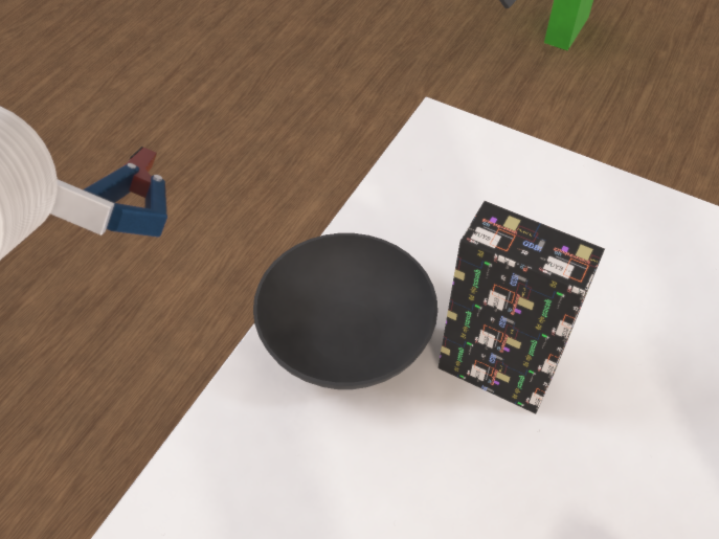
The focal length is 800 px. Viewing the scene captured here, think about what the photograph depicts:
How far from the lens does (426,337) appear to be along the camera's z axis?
2.139 feet

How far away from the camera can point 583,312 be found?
2.352 ft

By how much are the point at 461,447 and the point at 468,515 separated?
2.16 inches

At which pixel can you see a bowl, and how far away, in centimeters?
(345, 310), 71.1 centimeters

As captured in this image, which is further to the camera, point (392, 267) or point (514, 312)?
point (392, 267)

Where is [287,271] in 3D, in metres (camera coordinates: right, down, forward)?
(-0.063, 0.002, 0.702)

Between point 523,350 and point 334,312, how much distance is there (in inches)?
7.27

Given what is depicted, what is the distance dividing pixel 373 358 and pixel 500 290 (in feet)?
0.533

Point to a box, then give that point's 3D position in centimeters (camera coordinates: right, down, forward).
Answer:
[514,304], at (10.9, 2.4, 56.2)

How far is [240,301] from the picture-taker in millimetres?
1853

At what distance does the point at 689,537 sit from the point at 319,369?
312mm

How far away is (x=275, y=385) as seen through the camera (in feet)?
2.200

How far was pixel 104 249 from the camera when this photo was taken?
1.941m

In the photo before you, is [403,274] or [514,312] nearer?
[514,312]

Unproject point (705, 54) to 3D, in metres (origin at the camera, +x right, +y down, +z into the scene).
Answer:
(1.053, -0.652, 2.409)

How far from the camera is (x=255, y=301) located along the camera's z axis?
0.665 meters

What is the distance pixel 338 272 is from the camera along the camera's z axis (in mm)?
722

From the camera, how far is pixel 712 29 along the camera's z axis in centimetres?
248.3
